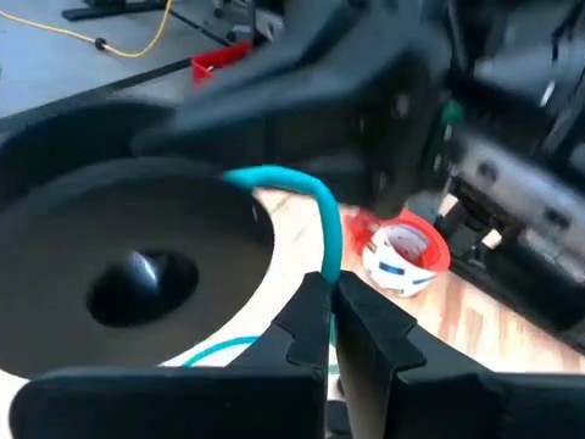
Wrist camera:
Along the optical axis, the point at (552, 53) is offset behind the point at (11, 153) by 50 millimetres.
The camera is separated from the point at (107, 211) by 72 millimetres.
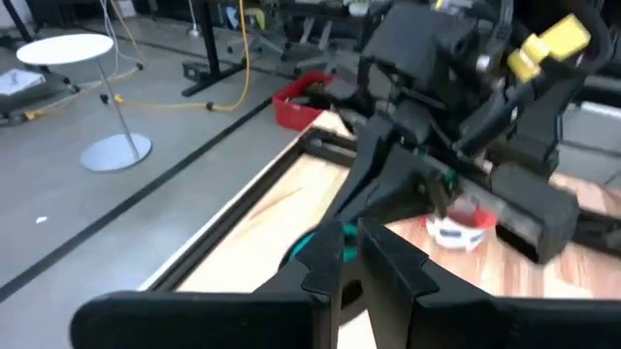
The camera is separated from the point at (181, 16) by 4256 millimetres.
